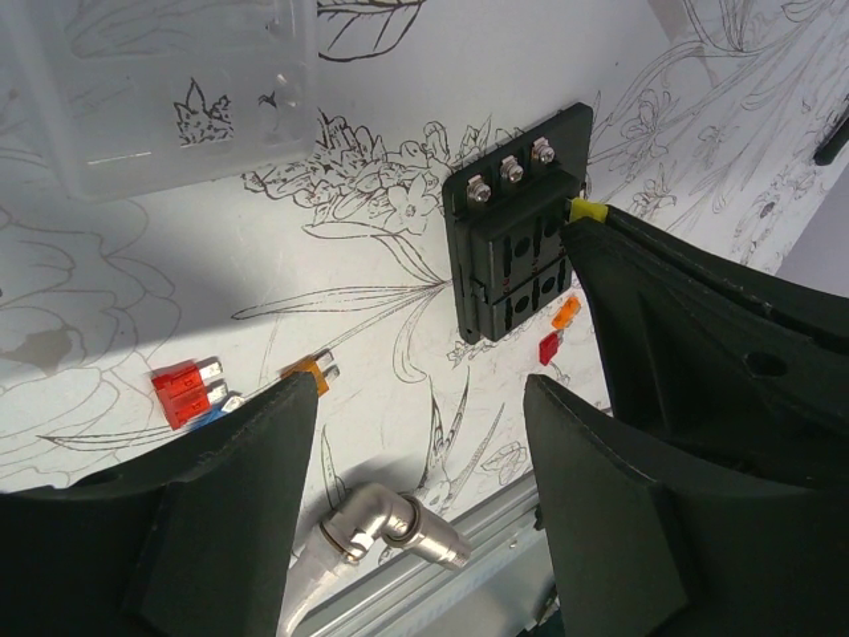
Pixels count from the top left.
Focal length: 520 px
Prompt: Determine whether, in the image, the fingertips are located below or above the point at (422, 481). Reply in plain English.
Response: In the image, the fingertips are above the point at (422, 481).

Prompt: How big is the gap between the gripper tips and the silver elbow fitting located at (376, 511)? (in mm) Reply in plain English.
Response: About 113 mm straight-line.

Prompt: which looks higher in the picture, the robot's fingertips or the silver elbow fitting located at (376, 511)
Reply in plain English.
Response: The robot's fingertips are higher in the picture.

